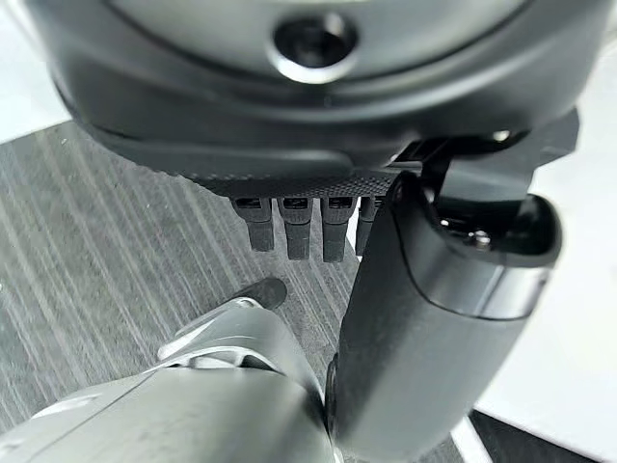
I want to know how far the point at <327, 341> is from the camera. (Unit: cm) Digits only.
60.8

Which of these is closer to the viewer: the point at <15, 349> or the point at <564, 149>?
point at <564, 149>

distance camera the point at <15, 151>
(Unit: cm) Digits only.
54.7

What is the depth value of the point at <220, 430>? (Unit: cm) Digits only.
6.7

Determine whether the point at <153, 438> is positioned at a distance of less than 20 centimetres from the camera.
Yes.

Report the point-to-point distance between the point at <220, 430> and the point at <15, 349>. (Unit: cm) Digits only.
70.2

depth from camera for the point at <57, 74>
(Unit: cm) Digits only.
4.8

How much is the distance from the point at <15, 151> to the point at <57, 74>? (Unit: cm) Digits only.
74.8

